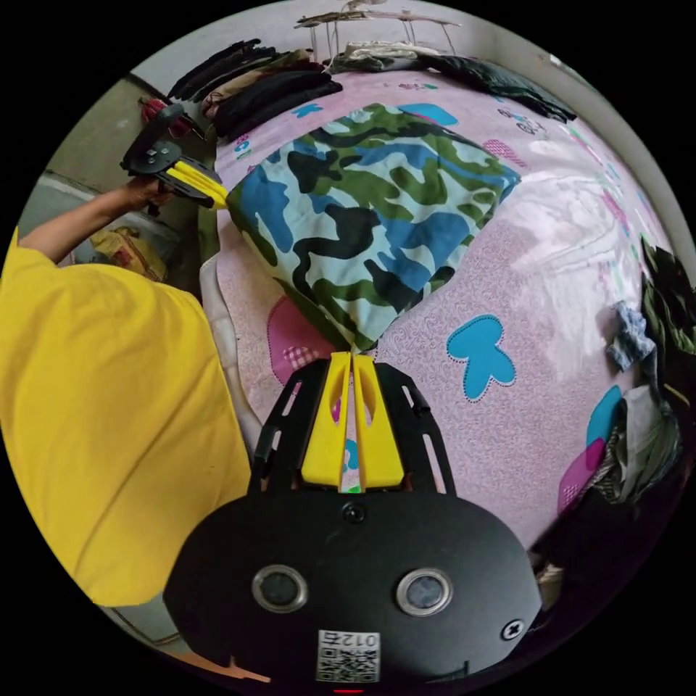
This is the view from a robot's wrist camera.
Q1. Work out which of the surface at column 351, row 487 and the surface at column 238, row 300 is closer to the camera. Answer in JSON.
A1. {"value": "surface at column 351, row 487"}

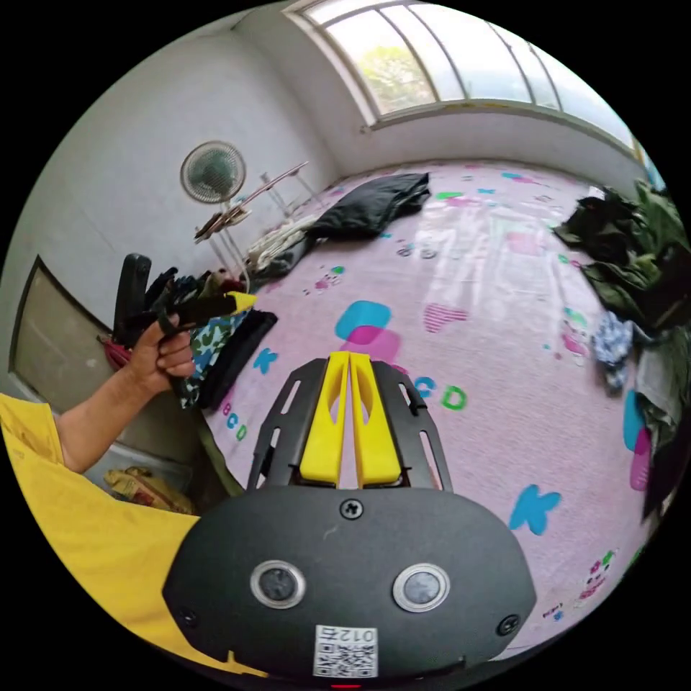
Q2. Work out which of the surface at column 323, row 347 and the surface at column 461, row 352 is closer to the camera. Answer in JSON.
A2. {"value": "surface at column 461, row 352"}

